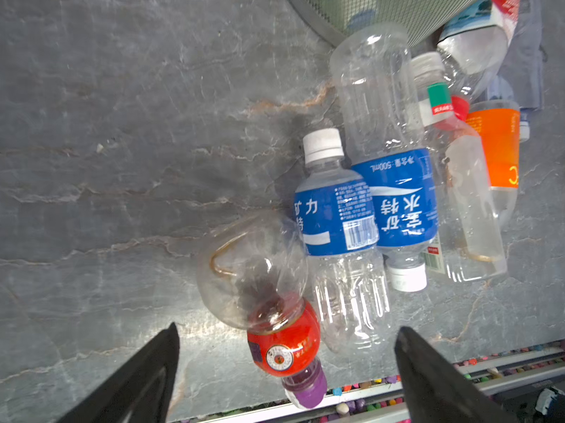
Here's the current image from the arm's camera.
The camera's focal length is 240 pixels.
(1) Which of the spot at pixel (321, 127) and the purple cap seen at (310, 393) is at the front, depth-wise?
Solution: The purple cap seen at (310, 393) is the nearer one.
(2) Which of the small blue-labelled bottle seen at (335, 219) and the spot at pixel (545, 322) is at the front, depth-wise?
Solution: The small blue-labelled bottle seen at (335, 219) is the nearer one.
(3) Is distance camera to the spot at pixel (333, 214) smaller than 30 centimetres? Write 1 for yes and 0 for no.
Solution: 1
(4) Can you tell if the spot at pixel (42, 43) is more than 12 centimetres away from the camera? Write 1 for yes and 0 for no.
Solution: 1
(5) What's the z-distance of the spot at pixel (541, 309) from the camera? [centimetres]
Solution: Its depth is about 35.1 centimetres.
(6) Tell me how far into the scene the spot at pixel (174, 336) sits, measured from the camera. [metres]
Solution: Close to 0.096 metres.
